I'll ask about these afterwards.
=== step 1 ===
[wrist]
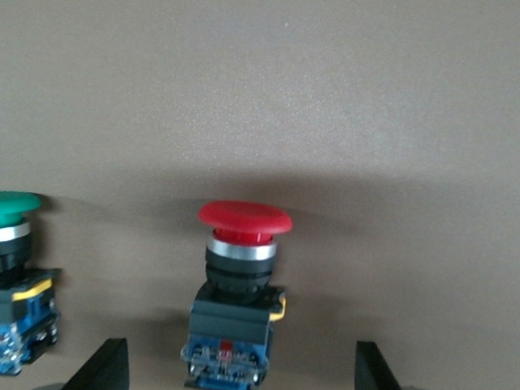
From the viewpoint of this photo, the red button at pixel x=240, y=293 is 161 mm away.
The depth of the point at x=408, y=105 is 171 mm.
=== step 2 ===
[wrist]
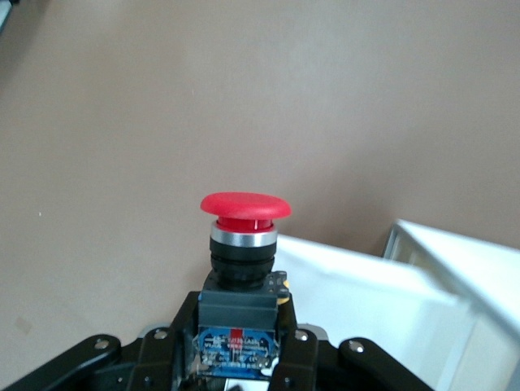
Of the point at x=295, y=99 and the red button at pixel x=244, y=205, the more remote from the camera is the point at x=295, y=99.
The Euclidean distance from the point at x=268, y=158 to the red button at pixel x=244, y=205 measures 318 mm.
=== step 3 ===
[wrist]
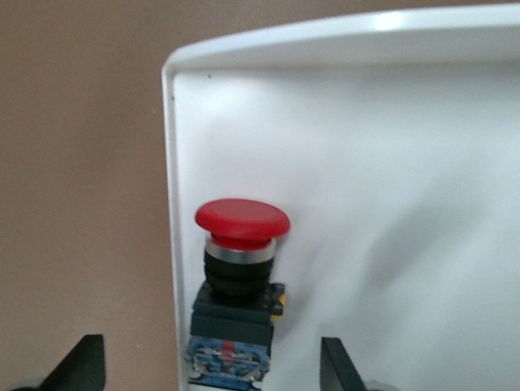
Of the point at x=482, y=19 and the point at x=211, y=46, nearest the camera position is the point at x=482, y=19.
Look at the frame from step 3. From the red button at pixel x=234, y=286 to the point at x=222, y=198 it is 55 mm.
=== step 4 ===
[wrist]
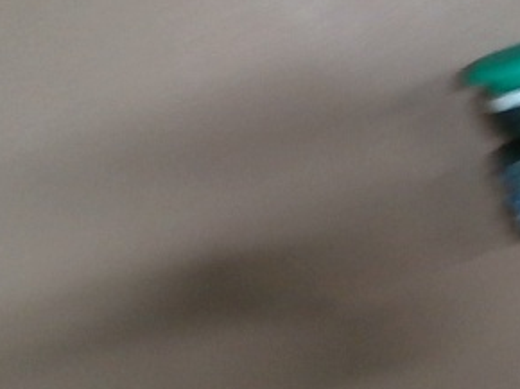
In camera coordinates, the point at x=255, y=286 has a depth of 310 mm.
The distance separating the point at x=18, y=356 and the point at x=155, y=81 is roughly 140 mm.
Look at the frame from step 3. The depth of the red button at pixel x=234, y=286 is 211 mm.
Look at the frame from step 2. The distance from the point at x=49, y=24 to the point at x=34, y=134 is 163 mm.
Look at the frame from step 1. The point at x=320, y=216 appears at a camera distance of 178 mm.
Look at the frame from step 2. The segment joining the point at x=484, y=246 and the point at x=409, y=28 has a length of 297 mm.
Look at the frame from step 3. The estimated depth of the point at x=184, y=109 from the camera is 226 mm.
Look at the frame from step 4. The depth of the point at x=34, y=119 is 304 mm.
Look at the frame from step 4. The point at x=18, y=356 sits 327 mm from the camera.
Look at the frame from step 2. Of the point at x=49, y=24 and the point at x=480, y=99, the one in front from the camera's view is the point at x=480, y=99.
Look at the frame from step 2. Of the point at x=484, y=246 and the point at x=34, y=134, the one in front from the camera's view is the point at x=484, y=246.
